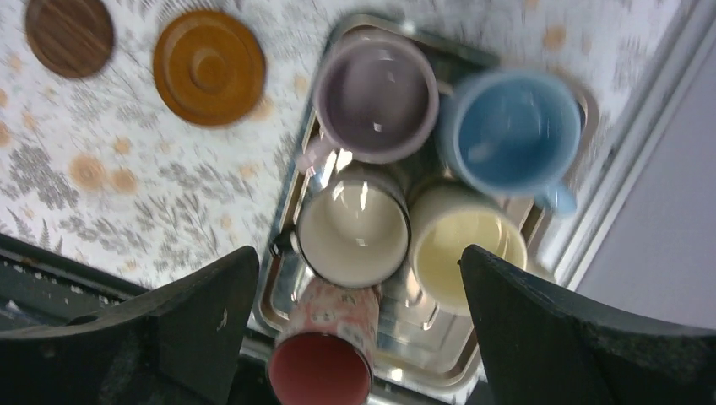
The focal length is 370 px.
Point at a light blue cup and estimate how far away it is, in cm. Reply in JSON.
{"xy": [511, 124], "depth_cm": 34.2}
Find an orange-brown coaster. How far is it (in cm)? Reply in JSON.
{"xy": [209, 67], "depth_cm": 34.9}
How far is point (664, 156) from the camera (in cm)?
36.4
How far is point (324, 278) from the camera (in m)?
0.29
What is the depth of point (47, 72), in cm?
37.1
